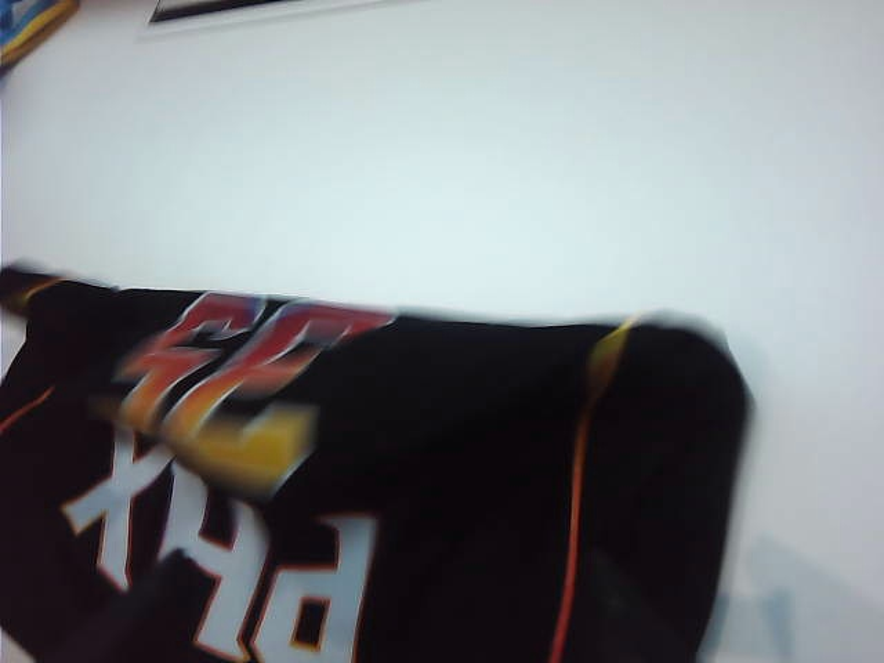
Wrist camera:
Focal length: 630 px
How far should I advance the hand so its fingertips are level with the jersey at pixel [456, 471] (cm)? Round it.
12 centimetres

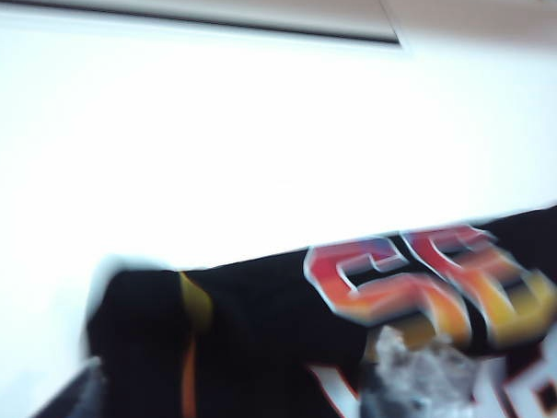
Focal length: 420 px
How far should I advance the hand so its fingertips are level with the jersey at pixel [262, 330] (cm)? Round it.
11 centimetres

